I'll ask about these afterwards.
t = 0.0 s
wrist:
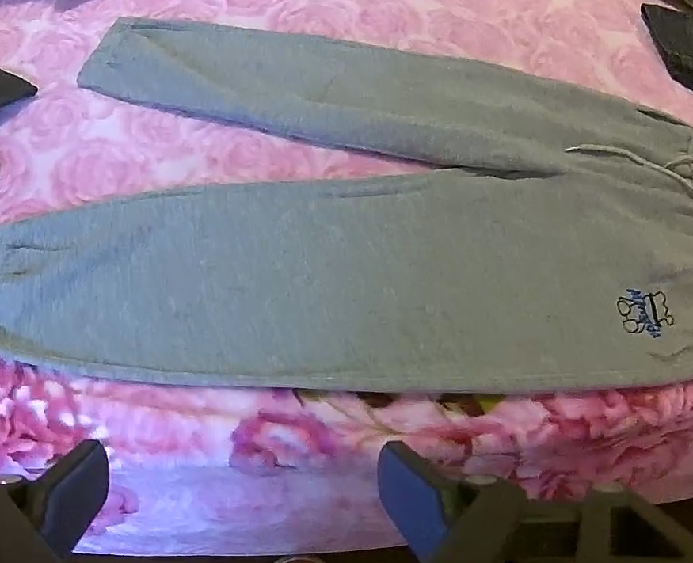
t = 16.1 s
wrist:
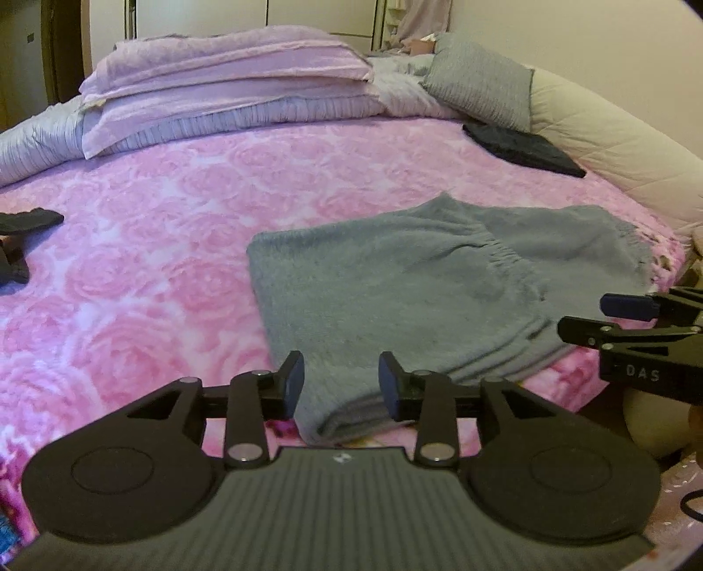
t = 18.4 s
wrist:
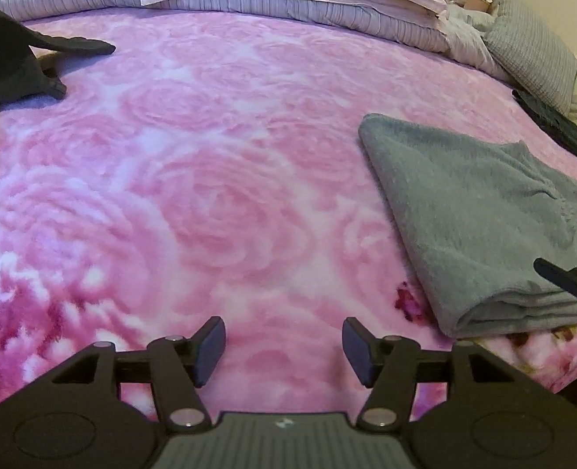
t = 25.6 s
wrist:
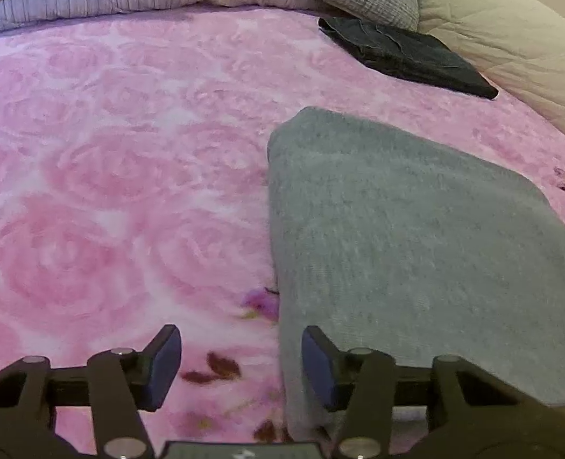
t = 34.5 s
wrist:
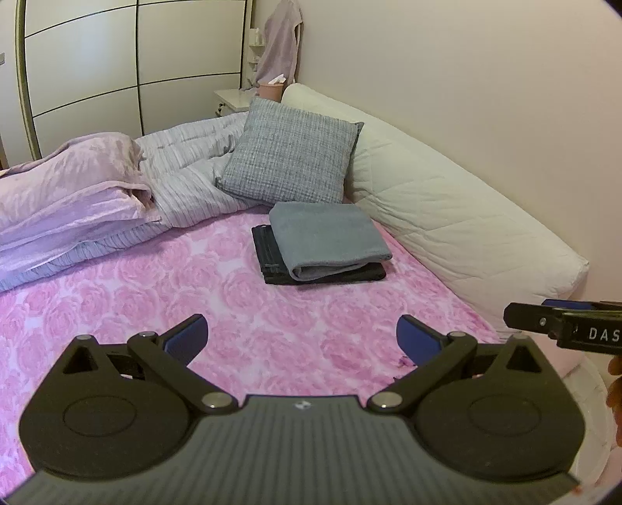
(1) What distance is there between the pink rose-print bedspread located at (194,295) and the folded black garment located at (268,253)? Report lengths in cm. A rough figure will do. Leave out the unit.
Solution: 22
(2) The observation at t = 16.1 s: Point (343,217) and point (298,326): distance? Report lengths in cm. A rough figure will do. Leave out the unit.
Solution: 22
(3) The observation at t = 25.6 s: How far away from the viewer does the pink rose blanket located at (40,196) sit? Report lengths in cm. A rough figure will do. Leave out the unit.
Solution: 27
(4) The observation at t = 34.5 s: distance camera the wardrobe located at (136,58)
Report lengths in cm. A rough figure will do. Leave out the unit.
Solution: 130
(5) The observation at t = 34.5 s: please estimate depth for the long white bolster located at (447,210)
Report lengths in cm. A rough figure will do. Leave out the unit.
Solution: 75
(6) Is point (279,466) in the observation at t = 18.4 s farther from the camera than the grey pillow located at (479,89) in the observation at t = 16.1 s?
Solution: No
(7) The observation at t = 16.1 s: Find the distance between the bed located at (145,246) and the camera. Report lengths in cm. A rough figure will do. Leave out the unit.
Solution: 36
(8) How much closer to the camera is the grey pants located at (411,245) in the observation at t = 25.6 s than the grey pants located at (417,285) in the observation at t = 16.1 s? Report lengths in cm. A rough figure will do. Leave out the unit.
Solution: 8
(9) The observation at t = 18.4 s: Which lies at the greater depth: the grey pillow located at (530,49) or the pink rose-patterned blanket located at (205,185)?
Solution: grey pillow
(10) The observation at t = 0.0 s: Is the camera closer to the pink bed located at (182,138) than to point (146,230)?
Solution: No
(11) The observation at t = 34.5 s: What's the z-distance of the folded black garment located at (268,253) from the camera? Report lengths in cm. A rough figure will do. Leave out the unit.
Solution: 75
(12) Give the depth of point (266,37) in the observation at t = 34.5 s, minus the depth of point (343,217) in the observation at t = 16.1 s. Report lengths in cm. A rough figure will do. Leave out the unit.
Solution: 98
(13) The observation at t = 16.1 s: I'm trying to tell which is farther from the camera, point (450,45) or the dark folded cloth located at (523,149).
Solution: point (450,45)
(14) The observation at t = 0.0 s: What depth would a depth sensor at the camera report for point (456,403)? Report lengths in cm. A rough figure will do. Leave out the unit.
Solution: 51
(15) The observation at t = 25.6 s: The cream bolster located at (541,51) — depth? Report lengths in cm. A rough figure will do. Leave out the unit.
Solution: 74
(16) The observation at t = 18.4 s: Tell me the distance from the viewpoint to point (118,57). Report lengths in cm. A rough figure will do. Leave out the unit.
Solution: 39
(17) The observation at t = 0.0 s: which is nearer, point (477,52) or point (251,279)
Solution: point (251,279)
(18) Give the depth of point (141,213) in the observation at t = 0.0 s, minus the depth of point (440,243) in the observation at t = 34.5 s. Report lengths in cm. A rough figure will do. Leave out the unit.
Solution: -17
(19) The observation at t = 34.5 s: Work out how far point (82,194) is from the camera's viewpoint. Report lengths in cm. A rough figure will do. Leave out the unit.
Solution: 54
